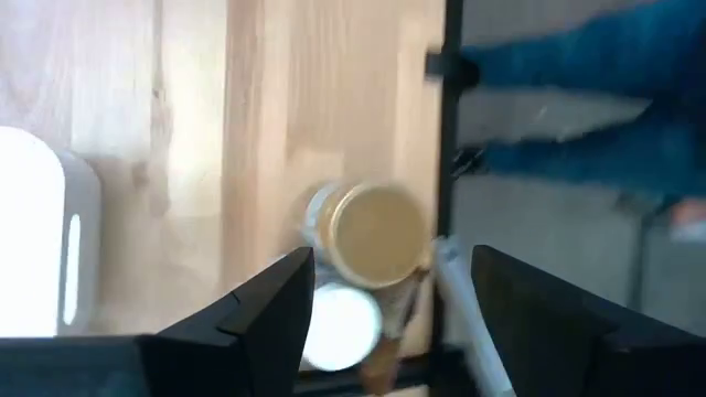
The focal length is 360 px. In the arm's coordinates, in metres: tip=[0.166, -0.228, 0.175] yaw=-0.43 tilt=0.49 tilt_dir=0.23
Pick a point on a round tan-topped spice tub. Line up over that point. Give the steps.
Round tan-topped spice tub: at (366, 231)
Where the gripper would land: (279, 215)
Error right in the picture ≈ 0.025 m
Error up in the picture ≈ 0.000 m
Picture right, in the arm's axes = (cos(yaw), sin(yaw)) = (cos(-0.43), sin(-0.43)) = (0.909, -0.417)
Picture up, in the arm's axes = (-sin(yaw), cos(yaw)) = (0.417, 0.909)
Move = error right × picture right + error up × picture up = 0.025 × (0.909, -0.417) + 0.000 × (0.417, 0.909) = (0.023, -0.010) m
Target = tip + move = (0.166, -0.228) + (0.023, -0.010) = (0.189, -0.238) m
Distance to move = √(0.023² + (-0.010)²) = 0.025 m
Lined up before the move (within 0.02 m)? 0.025 ≥ 0.02, so no
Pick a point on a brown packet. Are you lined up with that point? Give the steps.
Brown packet: at (395, 298)
Where the gripper would land: (279, 215)
Error right in the picture ≈ 0.043 m
Error up in the picture ≈ -0.039 m
Picture right, in the arm's axes = (cos(yaw), sin(yaw)) = (cos(-0.43), sin(-0.43)) = (0.909, -0.417)
Picture up, in the arm's axes = (-sin(yaw), cos(yaw)) = (0.417, 0.909)
Move = error right × picture right + error up × picture up = 0.043 × (0.909, -0.417) + (-0.039) × (0.417, 0.909) = (0.023, -0.053) m
Target = tip + move = (0.166, -0.228) + (0.023, -0.053) = (0.189, -0.281) m
Distance to move = √(0.023² + (-0.053)²) = 0.058 m
Lined up (within 0.02 m)? 0.058 ≥ 0.02, so no
